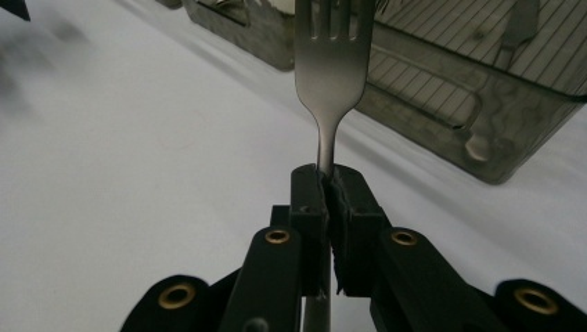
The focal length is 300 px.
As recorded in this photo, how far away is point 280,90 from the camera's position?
24.8cm

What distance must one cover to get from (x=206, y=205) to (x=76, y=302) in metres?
0.09

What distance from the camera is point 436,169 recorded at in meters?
0.19

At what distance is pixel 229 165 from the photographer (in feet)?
0.71

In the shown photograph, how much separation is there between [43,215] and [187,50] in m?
0.18

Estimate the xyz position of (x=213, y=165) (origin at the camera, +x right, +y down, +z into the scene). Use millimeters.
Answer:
(-57, 0, 217)

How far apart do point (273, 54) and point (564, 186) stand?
21.9 cm

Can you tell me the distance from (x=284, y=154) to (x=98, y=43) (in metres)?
0.26

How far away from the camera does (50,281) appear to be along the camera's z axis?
0.611ft

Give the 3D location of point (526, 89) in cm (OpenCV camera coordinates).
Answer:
(10.1, -3.3, 12.9)

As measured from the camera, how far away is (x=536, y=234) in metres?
0.17

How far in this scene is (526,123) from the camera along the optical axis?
0.459 feet

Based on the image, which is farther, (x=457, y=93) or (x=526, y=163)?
(x=457, y=93)

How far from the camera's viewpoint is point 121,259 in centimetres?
18.8

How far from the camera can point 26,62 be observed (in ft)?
1.05

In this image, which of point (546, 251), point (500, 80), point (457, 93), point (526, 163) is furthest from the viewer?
point (457, 93)

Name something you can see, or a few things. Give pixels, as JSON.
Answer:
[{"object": "fork", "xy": [332, 62]}]

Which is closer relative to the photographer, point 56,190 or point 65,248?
point 65,248
